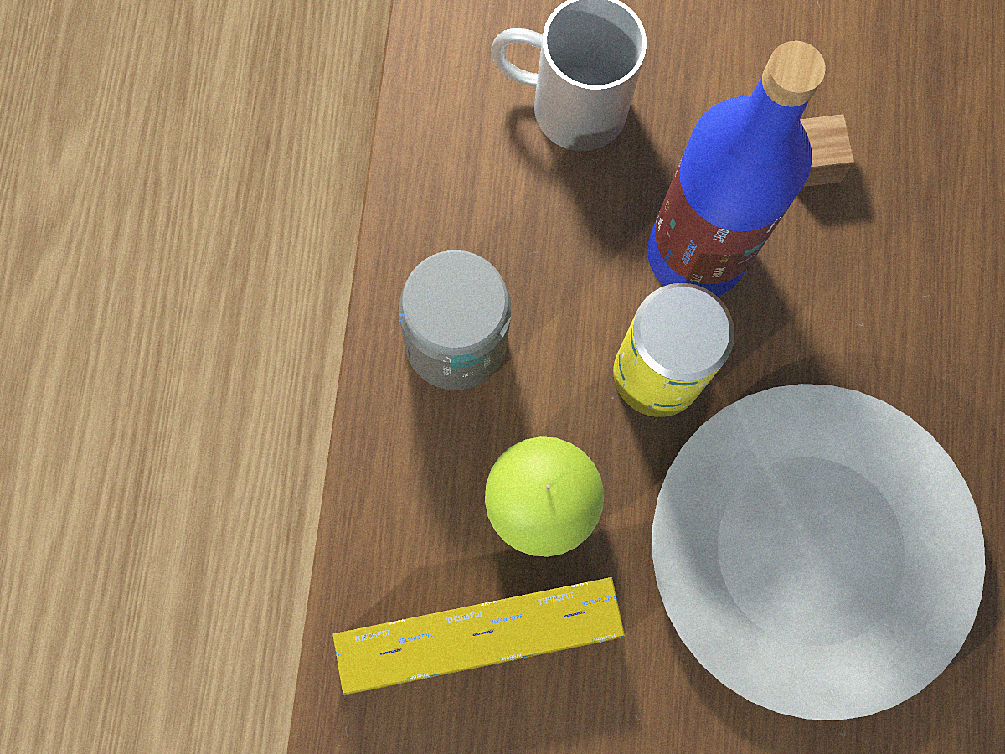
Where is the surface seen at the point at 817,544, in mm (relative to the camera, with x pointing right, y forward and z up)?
(225, 933, -120)

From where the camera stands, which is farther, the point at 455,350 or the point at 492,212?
the point at 492,212

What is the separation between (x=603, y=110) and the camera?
934 mm

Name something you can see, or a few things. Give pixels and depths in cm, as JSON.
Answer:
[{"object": "plate", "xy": [818, 552], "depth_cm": 93.2}, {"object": "box", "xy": [477, 636], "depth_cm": 87.0}]

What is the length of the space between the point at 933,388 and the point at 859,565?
0.145 meters

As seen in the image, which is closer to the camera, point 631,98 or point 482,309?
point 482,309

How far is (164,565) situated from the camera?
1727 millimetres

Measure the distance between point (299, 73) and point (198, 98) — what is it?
149 mm

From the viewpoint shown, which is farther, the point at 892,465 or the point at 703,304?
the point at 892,465

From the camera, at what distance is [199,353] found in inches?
70.68

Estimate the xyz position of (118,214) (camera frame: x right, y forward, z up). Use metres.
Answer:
(-0.539, 1.838, 0.229)

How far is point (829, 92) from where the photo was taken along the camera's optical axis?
3.347ft

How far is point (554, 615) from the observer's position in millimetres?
875

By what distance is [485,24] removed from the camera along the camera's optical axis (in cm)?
102.5

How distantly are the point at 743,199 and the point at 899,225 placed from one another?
259 mm

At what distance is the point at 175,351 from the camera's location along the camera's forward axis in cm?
179.5

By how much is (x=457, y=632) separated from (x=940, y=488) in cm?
35.8

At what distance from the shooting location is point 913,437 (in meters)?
0.937
